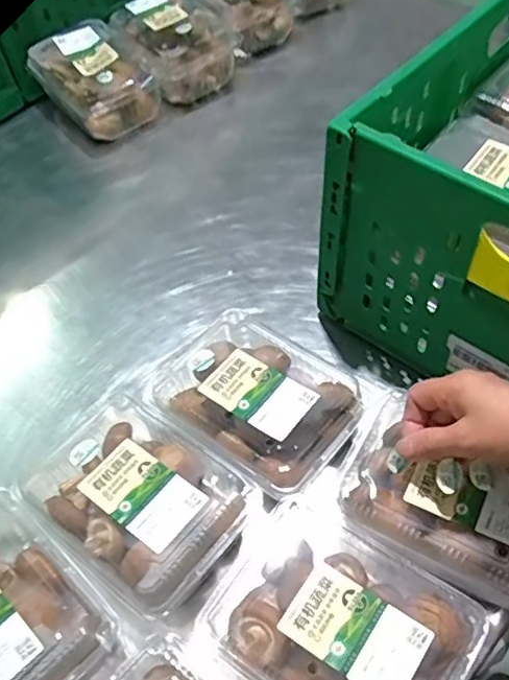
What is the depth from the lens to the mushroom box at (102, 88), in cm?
81.1
